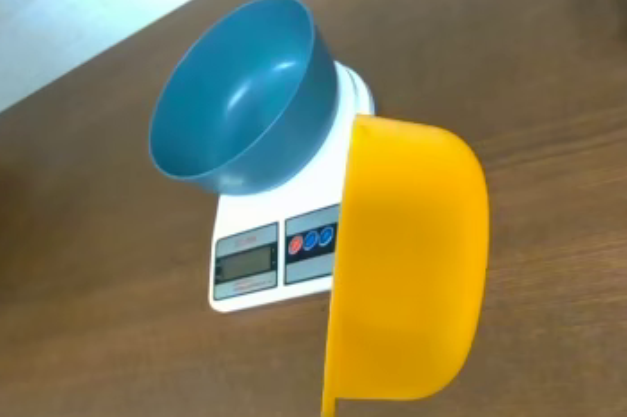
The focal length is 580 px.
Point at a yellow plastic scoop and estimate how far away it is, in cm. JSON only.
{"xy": [411, 255], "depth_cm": 9.6}
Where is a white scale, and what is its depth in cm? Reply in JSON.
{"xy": [276, 226], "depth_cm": 46.9}
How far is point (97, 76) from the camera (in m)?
0.85
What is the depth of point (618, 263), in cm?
33.2
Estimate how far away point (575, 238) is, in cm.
35.3
